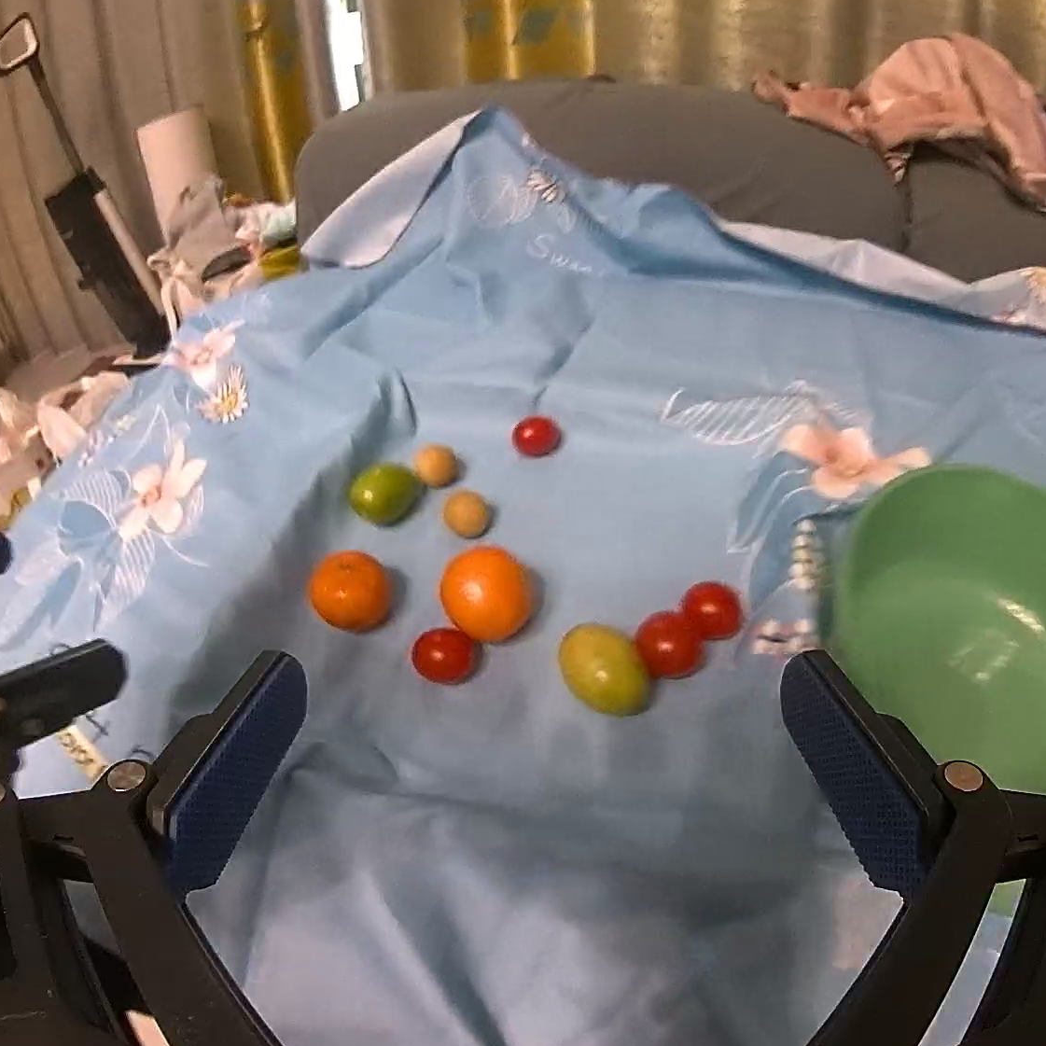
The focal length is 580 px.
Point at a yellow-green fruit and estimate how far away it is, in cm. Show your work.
Pixel: (603, 671)
Endpoints: (569, 688), (637, 654)
Span in pixels = sqrt((637 - 569)^2 + (688 - 654)^2) = 76 px
True span: about 3.3 cm
Depth = focal length * true span / span in pixels = 580 * 3.3 / 76 = 25.2 cm
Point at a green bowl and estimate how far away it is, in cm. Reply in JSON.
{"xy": [992, 620], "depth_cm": 24.2}
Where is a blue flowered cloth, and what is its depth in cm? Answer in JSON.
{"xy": [479, 869], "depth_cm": 17.2}
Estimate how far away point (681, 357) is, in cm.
44.3
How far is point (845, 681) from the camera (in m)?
0.09
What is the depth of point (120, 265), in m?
1.03
